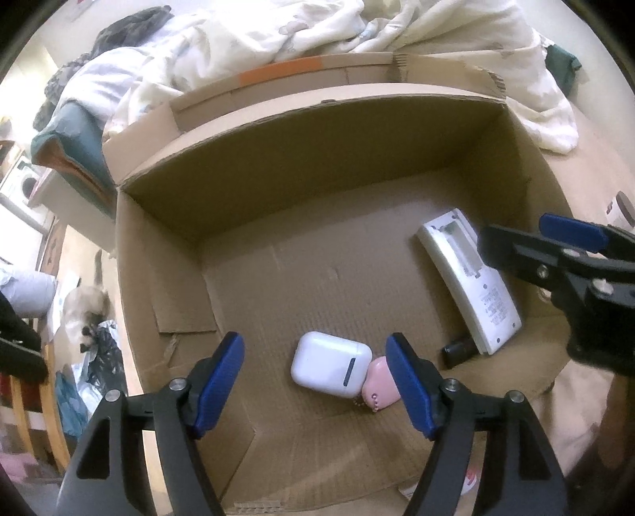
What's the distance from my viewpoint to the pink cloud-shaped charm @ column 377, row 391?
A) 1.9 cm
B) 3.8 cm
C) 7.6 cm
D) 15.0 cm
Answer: D)
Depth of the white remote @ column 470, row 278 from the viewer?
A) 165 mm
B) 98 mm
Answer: A)
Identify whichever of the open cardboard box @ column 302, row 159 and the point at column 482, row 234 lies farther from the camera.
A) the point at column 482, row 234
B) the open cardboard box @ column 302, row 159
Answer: B)
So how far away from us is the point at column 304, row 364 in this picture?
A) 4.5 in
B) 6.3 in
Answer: B)
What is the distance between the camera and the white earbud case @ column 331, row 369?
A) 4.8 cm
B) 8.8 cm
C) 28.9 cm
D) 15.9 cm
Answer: D)
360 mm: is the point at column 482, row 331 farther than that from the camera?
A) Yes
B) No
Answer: B)
